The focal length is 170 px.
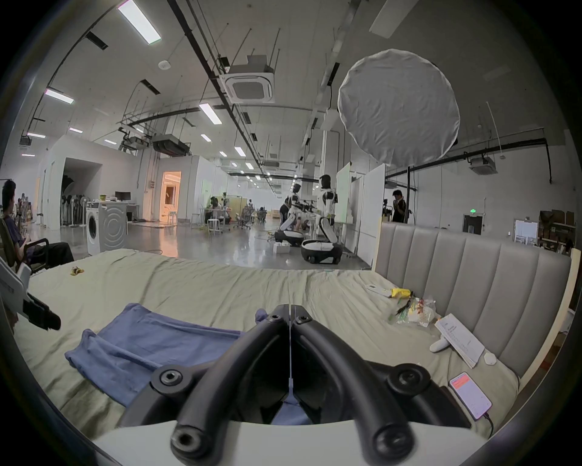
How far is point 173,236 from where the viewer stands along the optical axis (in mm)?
4038

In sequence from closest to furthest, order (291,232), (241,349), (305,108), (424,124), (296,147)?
(241,349) → (424,124) → (291,232) → (305,108) → (296,147)

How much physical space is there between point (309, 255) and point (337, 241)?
0.596 meters

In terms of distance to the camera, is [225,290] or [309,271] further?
[309,271]

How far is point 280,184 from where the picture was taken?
6951mm

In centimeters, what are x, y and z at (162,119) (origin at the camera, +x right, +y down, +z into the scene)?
(-541.9, -478.5, 480.6)

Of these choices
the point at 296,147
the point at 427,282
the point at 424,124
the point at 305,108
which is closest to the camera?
the point at 427,282

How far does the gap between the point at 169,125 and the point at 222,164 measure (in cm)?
310.8

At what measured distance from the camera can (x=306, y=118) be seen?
19.132 ft

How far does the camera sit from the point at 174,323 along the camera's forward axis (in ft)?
1.262

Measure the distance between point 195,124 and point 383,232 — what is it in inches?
319.10

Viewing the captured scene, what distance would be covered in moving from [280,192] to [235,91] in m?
4.585

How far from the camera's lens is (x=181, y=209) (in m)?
6.059

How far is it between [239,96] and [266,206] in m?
4.576

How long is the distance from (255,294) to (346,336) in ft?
1.303

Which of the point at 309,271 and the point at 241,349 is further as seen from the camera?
the point at 309,271

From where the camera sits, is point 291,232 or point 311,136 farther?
point 311,136

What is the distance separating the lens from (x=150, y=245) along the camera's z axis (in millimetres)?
2964

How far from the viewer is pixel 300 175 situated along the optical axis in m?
7.160

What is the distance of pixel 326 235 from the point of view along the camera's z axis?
300.4cm

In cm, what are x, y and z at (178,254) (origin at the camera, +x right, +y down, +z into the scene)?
(-210.9, 40.1, 277.9)

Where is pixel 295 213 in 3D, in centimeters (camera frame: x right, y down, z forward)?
(9.7, -47.6, 403.5)

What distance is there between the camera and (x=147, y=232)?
407.6cm
